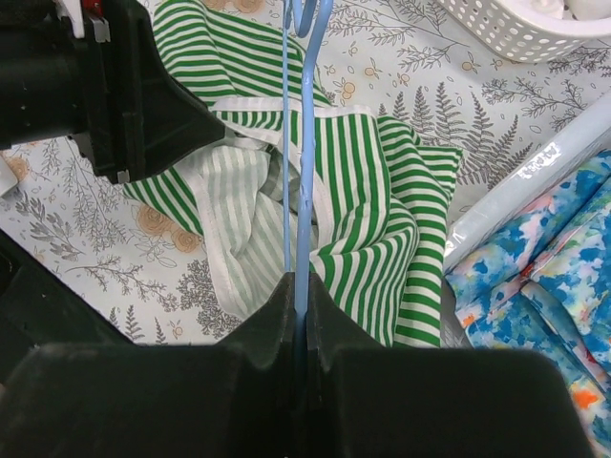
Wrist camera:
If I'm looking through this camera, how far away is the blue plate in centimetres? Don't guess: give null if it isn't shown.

null

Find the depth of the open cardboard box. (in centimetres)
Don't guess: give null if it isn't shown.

null

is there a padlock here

no

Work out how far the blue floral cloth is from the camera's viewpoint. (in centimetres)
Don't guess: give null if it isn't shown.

26.4 cm

